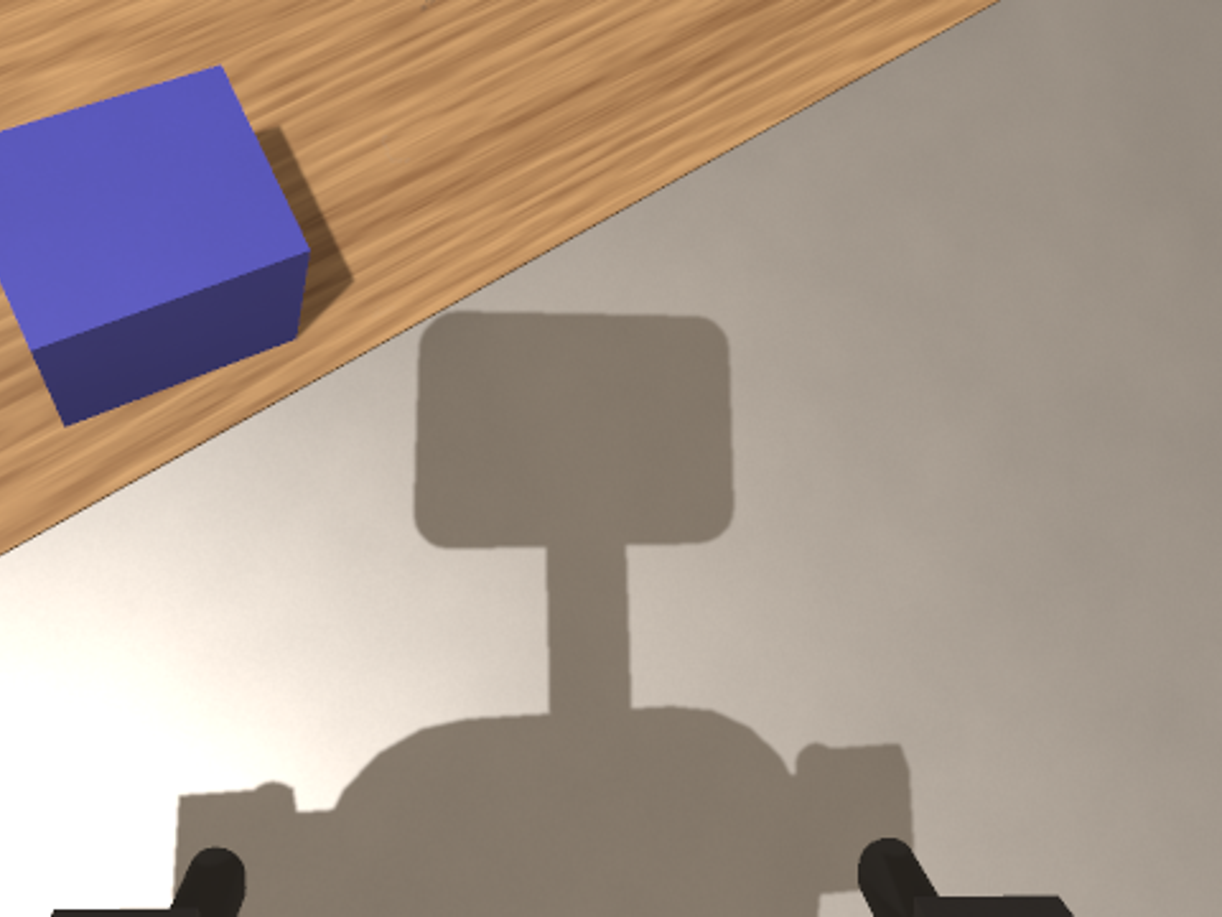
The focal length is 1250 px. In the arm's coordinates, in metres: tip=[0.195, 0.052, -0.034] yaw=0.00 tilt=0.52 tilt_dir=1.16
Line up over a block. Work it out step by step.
Block: at (136, 240)
Where the gripper would land: (493, 856)
Gap right in the picture ≈ -0.063 m
Gap up in the picture ≈ 0.092 m
Picture right, in the arm's axes = (cos(yaw), sin(yaw)) = (cos(0.00), sin(0.00)) = (1.000, 0.000)
Picture up, in the arm's axes = (-sin(yaw), cos(yaw)) = (0.000, 1.000)
Move = gap right · picture right + gap up · picture up = -0.063 · (1.000, 0.000) + 0.092 · (0.000, 1.000) = (-0.063, 0.092) m
Target = tip + move = (0.195, 0.052) + (-0.063, 0.092) = (0.132, 0.144) m
Distance to move = √((-0.063)² + 0.092²) = 0.112 m
Lined up before moving (within 0.02 m)? 0.112 ≥ 0.02, so no
